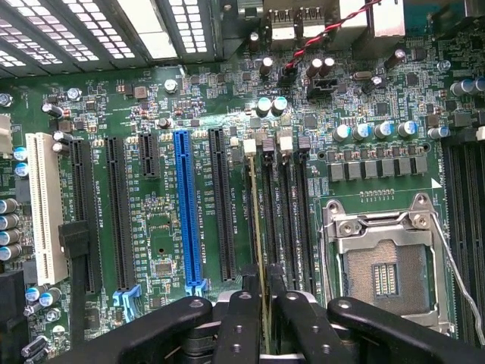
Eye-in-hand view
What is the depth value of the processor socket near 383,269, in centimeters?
about 18.4 centimeters
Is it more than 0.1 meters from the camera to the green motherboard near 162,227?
yep
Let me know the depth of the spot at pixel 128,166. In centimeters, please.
about 18.2 centimeters
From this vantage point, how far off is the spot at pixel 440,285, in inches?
about 7.3 inches
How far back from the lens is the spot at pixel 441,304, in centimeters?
about 18.4 centimeters
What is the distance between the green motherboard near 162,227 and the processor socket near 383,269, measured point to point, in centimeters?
about 13.9 centimeters
